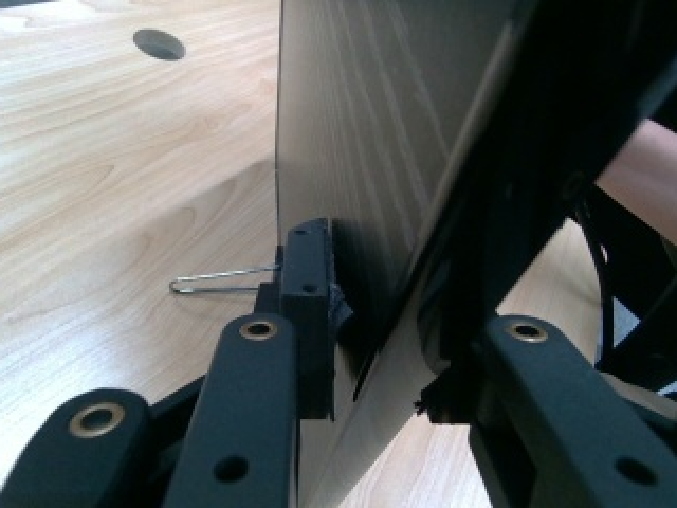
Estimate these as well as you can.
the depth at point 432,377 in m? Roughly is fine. 0.08
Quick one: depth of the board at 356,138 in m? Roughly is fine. 0.10
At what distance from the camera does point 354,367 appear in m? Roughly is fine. 0.09
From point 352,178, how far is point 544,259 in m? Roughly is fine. 0.46
